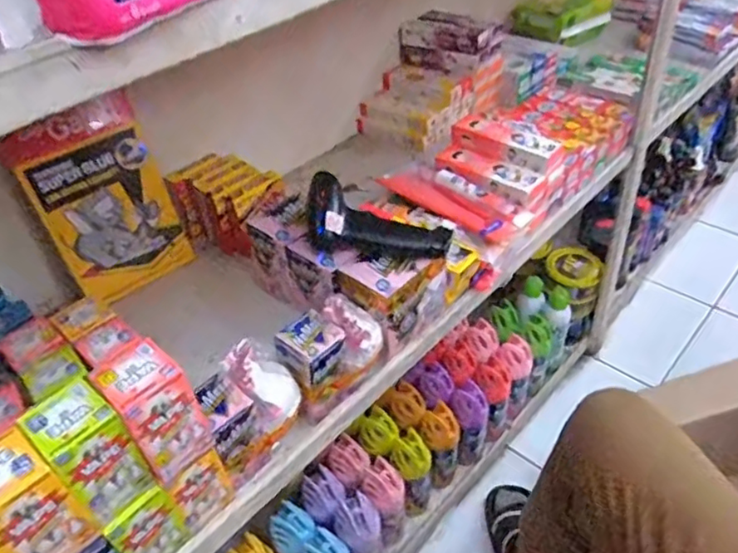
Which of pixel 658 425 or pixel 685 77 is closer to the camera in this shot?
pixel 658 425

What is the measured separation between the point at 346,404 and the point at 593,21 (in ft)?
3.344

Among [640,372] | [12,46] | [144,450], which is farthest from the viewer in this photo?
[640,372]

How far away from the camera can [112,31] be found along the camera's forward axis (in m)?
0.281

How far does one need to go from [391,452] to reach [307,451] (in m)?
0.357

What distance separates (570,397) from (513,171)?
60.2 centimetres

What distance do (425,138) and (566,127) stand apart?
223 mm

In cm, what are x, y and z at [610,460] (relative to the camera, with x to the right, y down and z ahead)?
(22.6, 17.2, 55.6)

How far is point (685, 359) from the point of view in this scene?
137.2 cm

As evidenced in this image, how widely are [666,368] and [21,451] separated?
1.352 m

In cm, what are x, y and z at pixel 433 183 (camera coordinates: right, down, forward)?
(8.6, -12.5, 79.2)

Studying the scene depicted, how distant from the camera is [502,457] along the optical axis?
107.6cm

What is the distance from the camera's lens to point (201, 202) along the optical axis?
0.833 metres

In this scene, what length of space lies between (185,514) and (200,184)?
436 mm

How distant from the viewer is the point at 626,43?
1.239 m

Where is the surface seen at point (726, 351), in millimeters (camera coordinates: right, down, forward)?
(812, 171, 1349)

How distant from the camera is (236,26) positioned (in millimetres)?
341

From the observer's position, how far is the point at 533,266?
113.8 cm

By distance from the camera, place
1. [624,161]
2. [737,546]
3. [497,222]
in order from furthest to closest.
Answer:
[624,161]
[497,222]
[737,546]

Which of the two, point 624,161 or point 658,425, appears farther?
point 624,161

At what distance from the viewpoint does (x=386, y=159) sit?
1.051m

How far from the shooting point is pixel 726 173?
159.7 centimetres
